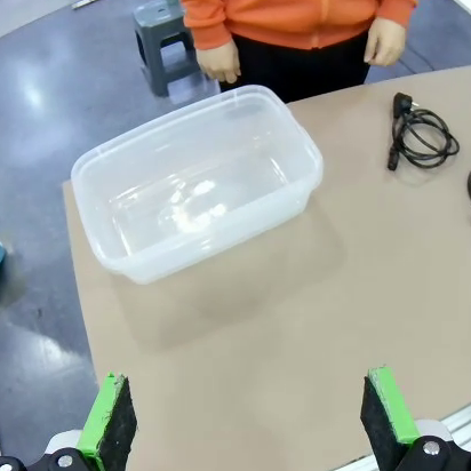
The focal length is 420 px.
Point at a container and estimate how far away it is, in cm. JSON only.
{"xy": [212, 174], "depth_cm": 67.0}
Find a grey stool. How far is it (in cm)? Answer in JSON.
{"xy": [159, 17], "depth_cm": 167.7}
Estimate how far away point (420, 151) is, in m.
0.679
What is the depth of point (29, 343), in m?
1.549
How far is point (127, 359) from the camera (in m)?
0.571
